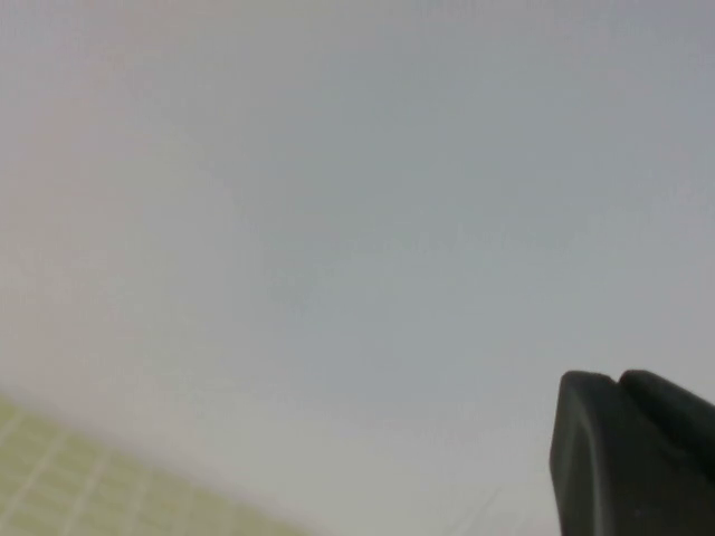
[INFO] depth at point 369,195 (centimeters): 55.1
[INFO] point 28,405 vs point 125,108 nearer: point 125,108
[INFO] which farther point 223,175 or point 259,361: point 259,361
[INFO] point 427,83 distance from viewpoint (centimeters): 49.4
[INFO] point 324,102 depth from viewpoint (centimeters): 50.7
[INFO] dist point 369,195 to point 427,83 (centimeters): 10.2
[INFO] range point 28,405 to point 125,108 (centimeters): 35.2
